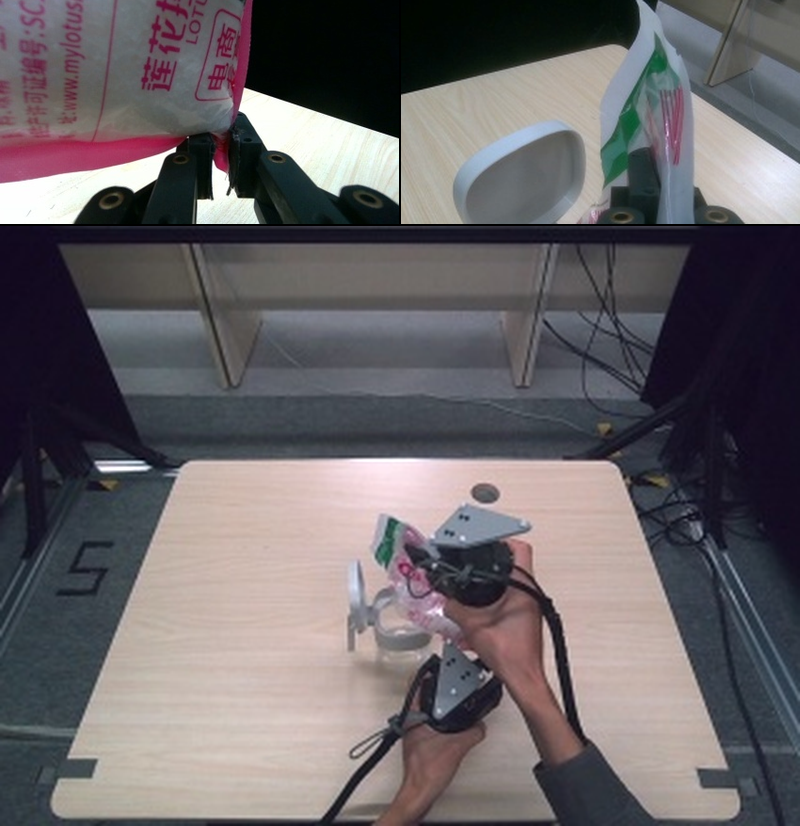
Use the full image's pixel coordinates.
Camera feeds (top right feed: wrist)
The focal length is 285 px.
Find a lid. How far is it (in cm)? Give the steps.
Pixel: (522, 184)
Opposite edges: (464, 221), (582, 145)
Size in the image = sqrt((582 - 464)**2 + (221 - 145)**2) = 140 px
Actual size ~ 7.3 cm
Depth = focal length * actual size / size in the image = 285 * 7.3 / 140 = 14.9 cm
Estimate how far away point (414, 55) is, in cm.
72.7
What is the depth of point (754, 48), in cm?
161.5
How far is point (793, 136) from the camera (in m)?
1.683
